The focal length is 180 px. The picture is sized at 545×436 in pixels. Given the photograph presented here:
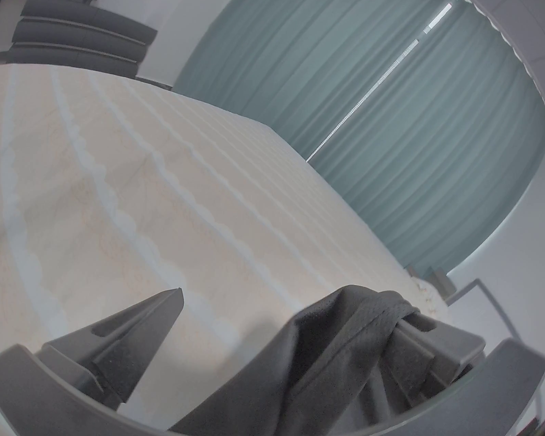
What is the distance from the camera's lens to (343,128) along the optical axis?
1182mm

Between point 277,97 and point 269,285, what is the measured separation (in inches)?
58.68

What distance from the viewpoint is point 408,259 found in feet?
4.46

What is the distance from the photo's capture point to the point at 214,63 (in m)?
1.26

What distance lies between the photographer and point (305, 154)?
1342mm

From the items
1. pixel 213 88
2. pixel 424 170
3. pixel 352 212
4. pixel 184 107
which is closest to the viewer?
pixel 184 107

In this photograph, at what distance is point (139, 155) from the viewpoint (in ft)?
0.53

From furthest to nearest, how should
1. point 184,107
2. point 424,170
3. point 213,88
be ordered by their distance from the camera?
1. point 213,88
2. point 424,170
3. point 184,107

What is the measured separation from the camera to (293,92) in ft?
3.91

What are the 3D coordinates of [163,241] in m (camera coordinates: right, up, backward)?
(-0.087, -0.020, -0.127)

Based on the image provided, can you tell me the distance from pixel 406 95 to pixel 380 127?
0.33m

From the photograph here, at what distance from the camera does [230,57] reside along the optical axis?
3.959 ft

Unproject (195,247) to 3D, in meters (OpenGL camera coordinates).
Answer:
(-0.067, -0.026, -0.147)

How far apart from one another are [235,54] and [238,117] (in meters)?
1.17

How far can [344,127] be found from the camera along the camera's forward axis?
1.18m

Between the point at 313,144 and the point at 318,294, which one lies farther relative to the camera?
the point at 313,144

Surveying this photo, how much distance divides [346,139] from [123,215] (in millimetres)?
1411

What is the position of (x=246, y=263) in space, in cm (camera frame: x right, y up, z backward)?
(-2.6, -4.7, -17.7)

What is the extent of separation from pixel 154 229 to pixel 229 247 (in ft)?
0.24

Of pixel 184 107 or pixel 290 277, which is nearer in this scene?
pixel 290 277

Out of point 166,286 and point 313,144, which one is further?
point 313,144

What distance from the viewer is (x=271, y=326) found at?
0.479ft

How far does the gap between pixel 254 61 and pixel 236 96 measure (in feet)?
1.15
